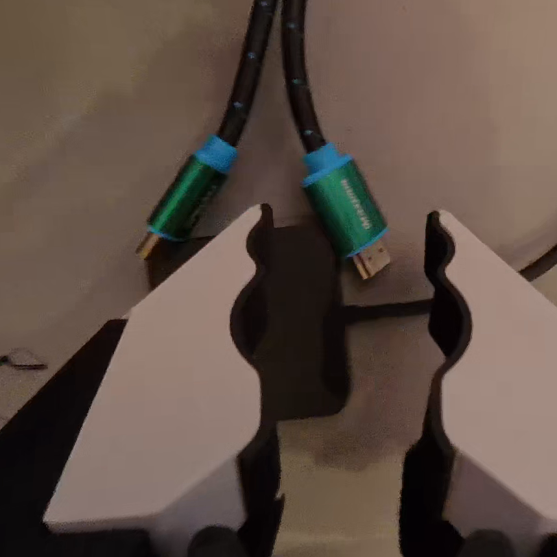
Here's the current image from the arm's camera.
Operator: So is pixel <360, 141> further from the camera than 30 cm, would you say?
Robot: Nope
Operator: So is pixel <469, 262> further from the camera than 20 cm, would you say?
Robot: Nope
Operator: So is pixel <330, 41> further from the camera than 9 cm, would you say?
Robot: Yep
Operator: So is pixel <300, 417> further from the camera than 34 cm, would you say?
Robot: Nope
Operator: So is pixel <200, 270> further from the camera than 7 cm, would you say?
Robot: Yep
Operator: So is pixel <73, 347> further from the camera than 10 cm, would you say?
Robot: Yep
